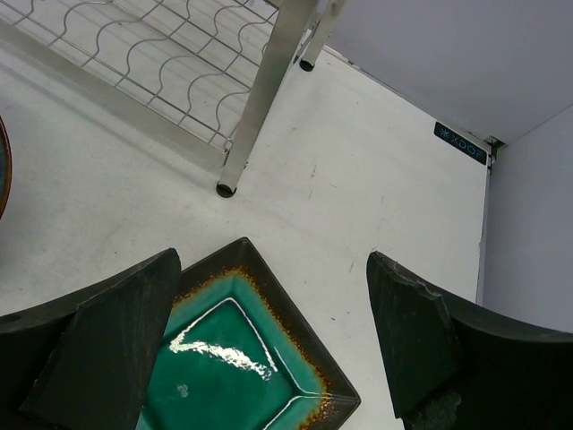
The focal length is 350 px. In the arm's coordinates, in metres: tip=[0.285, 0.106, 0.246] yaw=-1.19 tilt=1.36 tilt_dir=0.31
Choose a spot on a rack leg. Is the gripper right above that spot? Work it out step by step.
Rack leg: pixel (295, 13)
Where the gripper would land: (206, 333)
Offset right in the picture ≈ 0.007 m
Offset up in the picture ≈ 0.152 m
Picture right, in the arm's axes = (cos(yaw), sin(yaw)) = (cos(-1.19), sin(-1.19)) = (0.372, -0.928)
Picture up, in the arm's axes = (-sin(yaw), cos(yaw)) = (0.928, 0.372)
Move = offset right * picture right + offset up * picture up = 0.007 * (0.372, -0.928) + 0.152 * (0.928, 0.372) = (0.144, 0.050) m
Goal = tip + move = (0.285, 0.106) + (0.144, 0.050) = (0.429, 0.156) m
Distance to move = sqrt(0.144^2 + 0.050^2) = 0.152 m
Lined up (within 0.02 m)? 0.152 >= 0.02, so no
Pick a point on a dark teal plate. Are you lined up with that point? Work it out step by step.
Dark teal plate: pixel (243, 363)
Where the gripper would land: (206, 333)
Offset right in the picture ≈ 0.038 m
Offset up in the picture ≈ -0.026 m
Picture right, in the arm's axes = (cos(yaw), sin(yaw)) = (cos(-1.19), sin(-1.19)) = (0.372, -0.928)
Picture up, in the arm's axes = (-sin(yaw), cos(yaw)) = (0.928, 0.372)
Move = offset right * picture right + offset up * picture up = 0.038 * (0.372, -0.928) + (-0.026) * (0.928, 0.372) = (-0.010, -0.045) m
Goal = tip + move = (0.285, 0.106) + (-0.010, -0.045) = (0.275, 0.061) m
Distance to move = sqrt((-0.010)^2 + (-0.045)^2) = 0.046 m
Lined up (within 0.02 m)? 0.046 >= 0.02, so no
